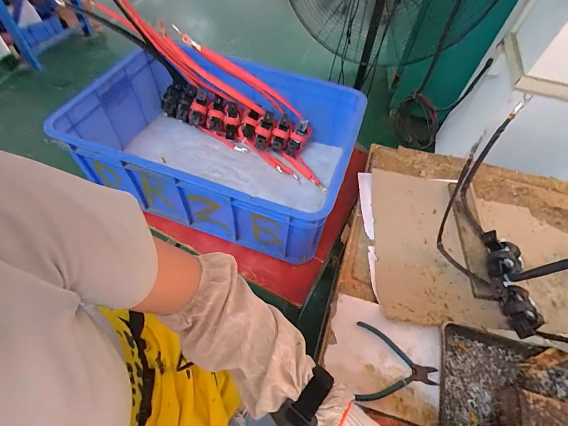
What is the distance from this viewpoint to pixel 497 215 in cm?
74.9

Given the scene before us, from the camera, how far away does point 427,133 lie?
6.631ft

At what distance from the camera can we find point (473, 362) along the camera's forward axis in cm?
53.5

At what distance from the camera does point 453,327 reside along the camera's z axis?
0.560 m

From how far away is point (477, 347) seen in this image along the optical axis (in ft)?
1.800

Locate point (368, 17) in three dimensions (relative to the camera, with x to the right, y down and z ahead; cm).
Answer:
(35.3, -81.6, 128.9)

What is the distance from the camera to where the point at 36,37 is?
6.629 feet

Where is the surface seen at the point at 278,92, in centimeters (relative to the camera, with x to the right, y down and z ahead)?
(-1.4, -31.9, 81.6)

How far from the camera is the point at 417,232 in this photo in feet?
2.329

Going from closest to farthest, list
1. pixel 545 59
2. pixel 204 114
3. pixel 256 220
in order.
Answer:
pixel 256 220
pixel 204 114
pixel 545 59

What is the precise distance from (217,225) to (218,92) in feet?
1.272

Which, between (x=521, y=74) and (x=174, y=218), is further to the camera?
(x=521, y=74)

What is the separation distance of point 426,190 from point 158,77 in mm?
770

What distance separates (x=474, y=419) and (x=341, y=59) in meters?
1.458

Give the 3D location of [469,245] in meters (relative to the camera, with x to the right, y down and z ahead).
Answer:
(0.420, 0.073, 0.698)

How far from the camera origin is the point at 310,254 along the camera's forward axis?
0.687 m

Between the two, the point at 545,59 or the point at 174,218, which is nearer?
the point at 174,218

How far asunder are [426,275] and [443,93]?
160.4cm

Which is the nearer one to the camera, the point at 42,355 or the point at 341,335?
the point at 42,355

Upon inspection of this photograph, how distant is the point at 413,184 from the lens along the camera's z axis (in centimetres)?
80.6

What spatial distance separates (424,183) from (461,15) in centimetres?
148.4

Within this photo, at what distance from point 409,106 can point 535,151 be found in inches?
34.29

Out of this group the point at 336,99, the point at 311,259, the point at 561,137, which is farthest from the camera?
the point at 561,137
